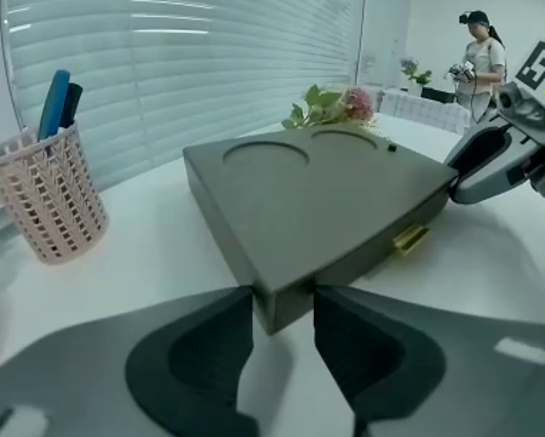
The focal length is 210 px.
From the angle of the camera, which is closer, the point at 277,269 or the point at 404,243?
the point at 277,269

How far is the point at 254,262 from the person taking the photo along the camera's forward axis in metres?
0.105

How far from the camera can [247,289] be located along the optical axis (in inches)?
4.19

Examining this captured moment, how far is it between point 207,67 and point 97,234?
287 millimetres

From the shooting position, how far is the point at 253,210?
135 mm

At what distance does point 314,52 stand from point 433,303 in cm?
65.1

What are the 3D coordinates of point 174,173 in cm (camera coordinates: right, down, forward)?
(-13.4, -5.8, 27.6)

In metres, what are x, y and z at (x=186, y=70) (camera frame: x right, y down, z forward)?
(-0.132, -0.214, 0.261)

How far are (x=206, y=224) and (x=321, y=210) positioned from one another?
11.3 cm

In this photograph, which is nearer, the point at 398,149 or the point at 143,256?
the point at 143,256

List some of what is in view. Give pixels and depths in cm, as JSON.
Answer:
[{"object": "latch", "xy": [411, 239], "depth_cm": 15.2}]

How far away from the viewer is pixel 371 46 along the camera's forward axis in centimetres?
86.8

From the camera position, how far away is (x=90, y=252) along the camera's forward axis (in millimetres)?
159

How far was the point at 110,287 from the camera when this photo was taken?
13.8 centimetres

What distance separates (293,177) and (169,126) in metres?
0.234

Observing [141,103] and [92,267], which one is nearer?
[92,267]

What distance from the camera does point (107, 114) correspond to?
21.0 cm

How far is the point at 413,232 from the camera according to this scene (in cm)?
15.3
